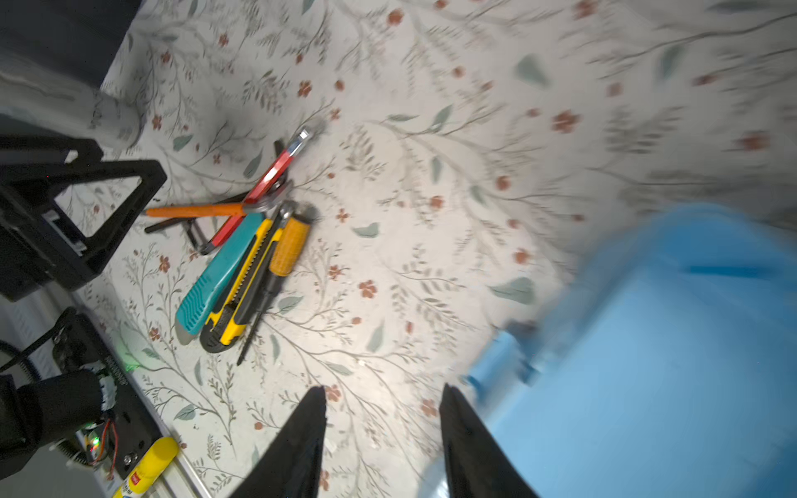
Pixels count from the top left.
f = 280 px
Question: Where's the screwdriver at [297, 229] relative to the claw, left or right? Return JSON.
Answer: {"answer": "left"}

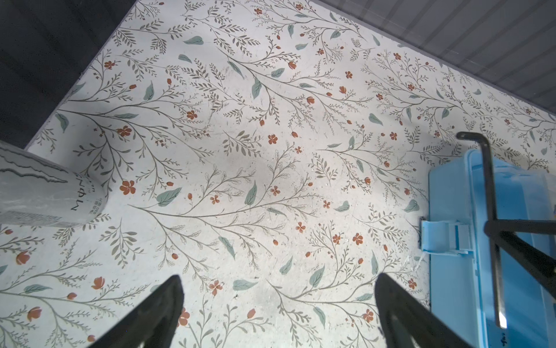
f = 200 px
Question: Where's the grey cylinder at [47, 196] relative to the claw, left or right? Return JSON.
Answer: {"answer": "left"}

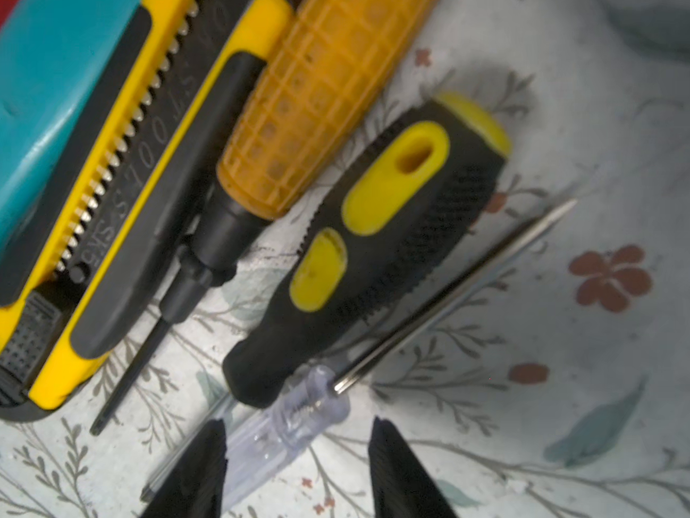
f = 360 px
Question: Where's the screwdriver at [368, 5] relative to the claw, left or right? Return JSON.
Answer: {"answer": "right"}

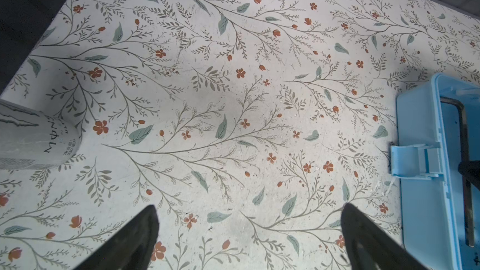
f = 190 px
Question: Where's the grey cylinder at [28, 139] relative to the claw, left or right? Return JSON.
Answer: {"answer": "left"}

